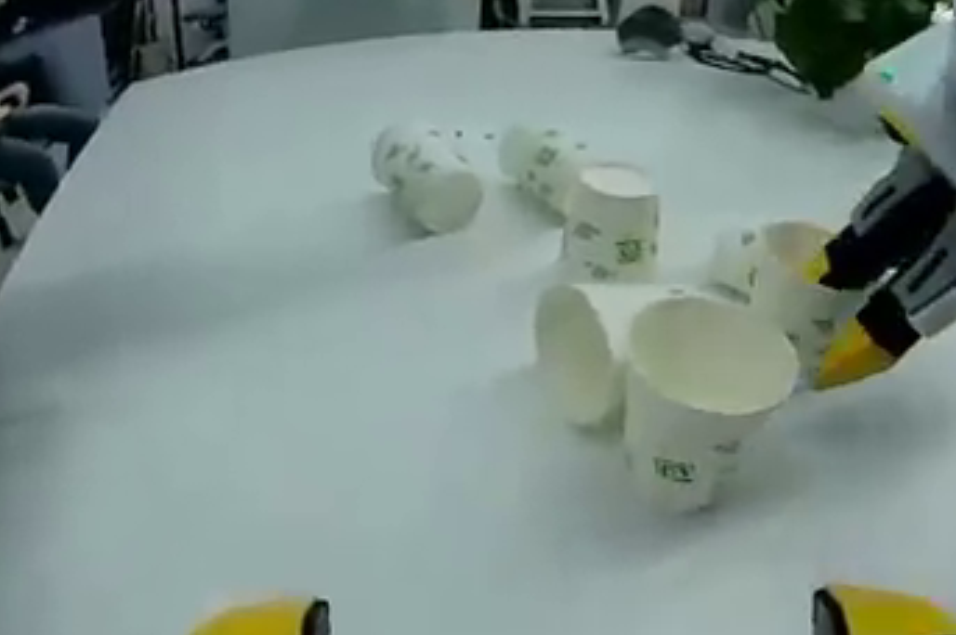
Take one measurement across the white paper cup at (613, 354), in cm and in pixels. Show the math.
True span ≈ 6.7 cm
Edges: (613, 285), (613, 421)
Span in pixels = 421 - 285 = 136 px
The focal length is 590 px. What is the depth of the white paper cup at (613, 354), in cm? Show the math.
Distance from the camera = focal length · true span / span in pixels = 590 · 6.7 / 136 = 29.1 cm
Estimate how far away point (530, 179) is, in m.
0.48
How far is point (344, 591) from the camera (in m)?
0.22
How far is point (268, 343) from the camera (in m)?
0.34
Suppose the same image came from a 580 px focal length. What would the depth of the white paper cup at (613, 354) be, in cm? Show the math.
Distance from the camera = focal length · true span / span in pixels = 580 · 6.7 / 136 = 28.6 cm
